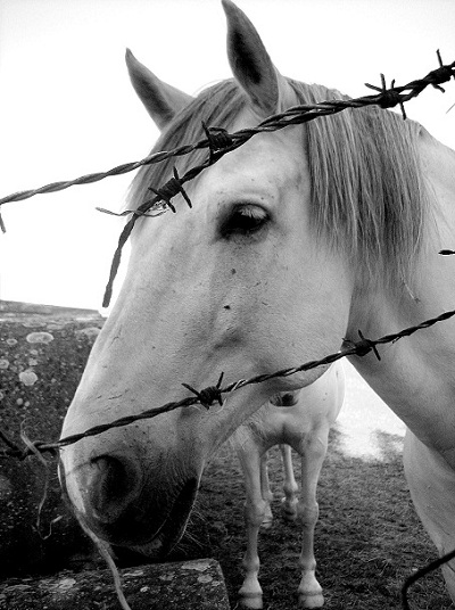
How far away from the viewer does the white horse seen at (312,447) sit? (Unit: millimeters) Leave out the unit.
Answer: 3354
